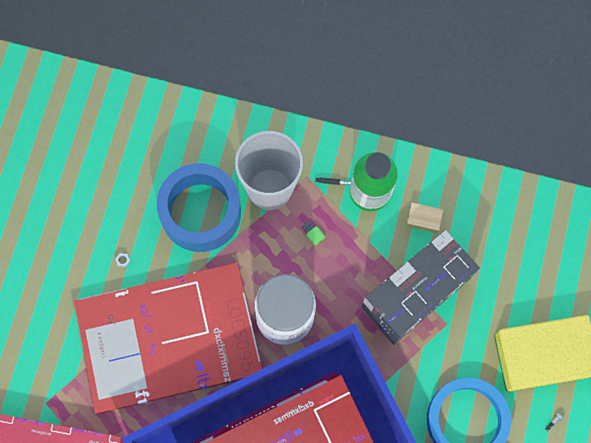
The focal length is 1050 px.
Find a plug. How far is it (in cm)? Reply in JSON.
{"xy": [313, 233], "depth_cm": 133.6}
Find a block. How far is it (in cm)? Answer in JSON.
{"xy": [424, 218], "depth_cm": 133.7}
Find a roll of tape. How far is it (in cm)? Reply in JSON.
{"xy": [188, 180], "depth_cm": 133.3}
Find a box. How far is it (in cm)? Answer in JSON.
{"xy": [419, 287], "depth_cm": 125.5}
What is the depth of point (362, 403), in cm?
128.9
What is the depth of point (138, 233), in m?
1.343
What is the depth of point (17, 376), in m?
1.296
